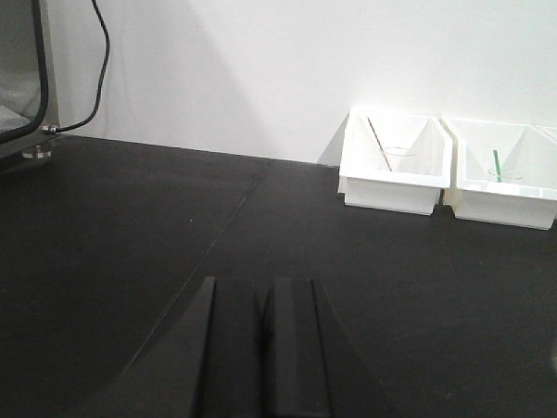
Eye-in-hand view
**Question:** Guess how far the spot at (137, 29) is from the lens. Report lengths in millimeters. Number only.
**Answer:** 863

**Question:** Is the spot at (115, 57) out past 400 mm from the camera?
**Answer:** Yes

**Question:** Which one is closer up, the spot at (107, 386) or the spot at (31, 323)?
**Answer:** spot at (107, 386)

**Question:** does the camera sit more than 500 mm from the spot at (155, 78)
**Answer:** Yes

